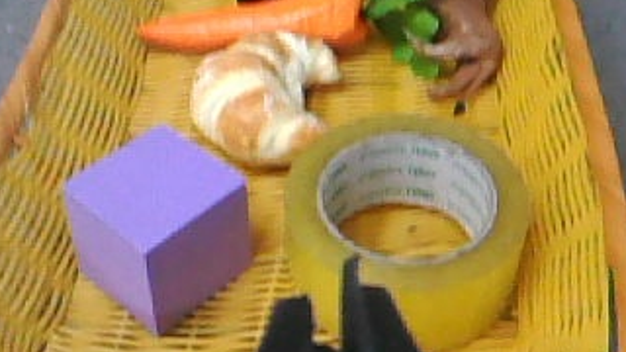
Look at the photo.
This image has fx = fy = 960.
Prompt: Suppose someone exchanges the positions of the purple block at (x=159, y=210) and the tape; where would the tape sit relative to the purple block at (x=159, y=210) in the photo, left or right?
Response: left

Prompt: Moving a pointer rightward across the image, is the purple block at (x=159, y=210) reached after the tape?
Response: no

